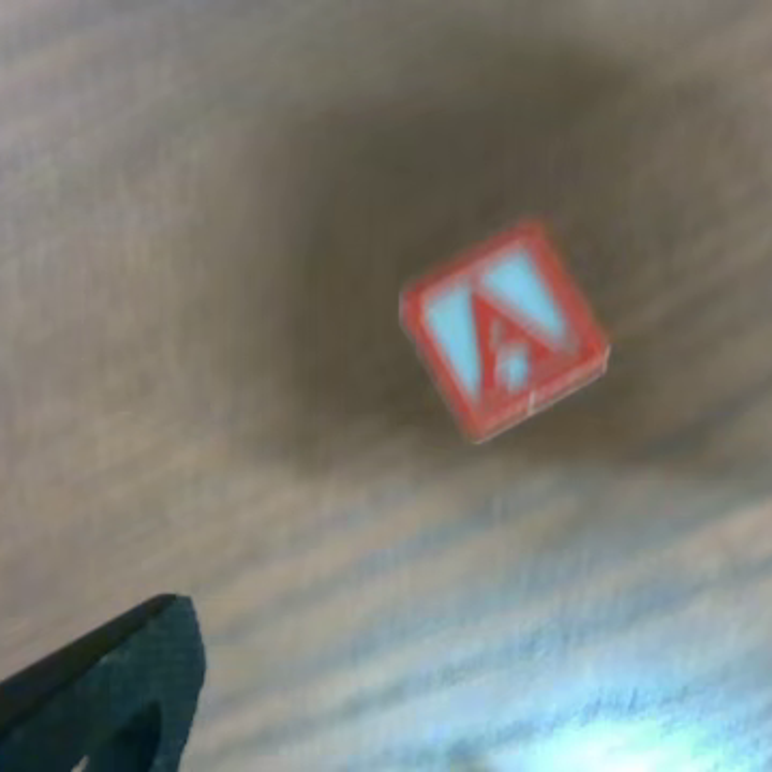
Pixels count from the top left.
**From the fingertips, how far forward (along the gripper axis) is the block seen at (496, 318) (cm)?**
Along the gripper's pointing direction, the block seen at (496, 318) lies ahead of the fingertips by 4.9 cm.

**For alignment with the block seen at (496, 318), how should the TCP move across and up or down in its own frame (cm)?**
The in-plane displacement from the gripper axis to the block seen at (496, 318) amounts to 0.2 cm to the right and 2.7 cm up.

